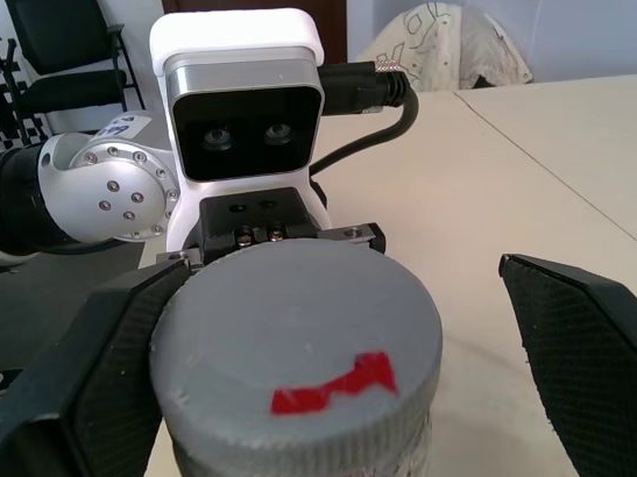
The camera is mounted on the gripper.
From the camera, how far is the round flat grey lid at pixel [297, 341], in cm? A rough figure will do. Answer in a sentence.
Answer: It's roughly 7 cm from the lens.
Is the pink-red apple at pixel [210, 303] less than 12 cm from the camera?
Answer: I don't see any pink-red apple in this image.
How much distance lies between the spot at [594, 296] and the spot at [254, 385], point to point, in cm? A rough figure will do. Tell me briefly.
Answer: Close to 5 cm.
